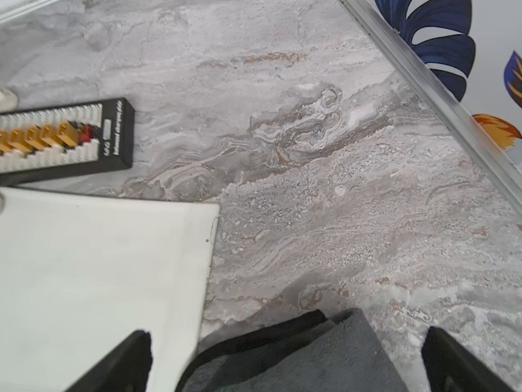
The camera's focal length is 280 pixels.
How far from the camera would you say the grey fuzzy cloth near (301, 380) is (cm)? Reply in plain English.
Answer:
The distance from the camera to the grey fuzzy cloth near (301, 380) is 20.7 cm.
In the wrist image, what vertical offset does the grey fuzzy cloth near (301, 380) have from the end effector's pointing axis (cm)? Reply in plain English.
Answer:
The up/down offset of the grey fuzzy cloth near (301, 380) from the tool axis, in the gripper's own frame, is 12.2 cm down.
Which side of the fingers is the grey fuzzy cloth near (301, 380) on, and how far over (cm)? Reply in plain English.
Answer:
The left-right offset of the grey fuzzy cloth near (301, 380) with respect to the end effector is 0.4 cm right.
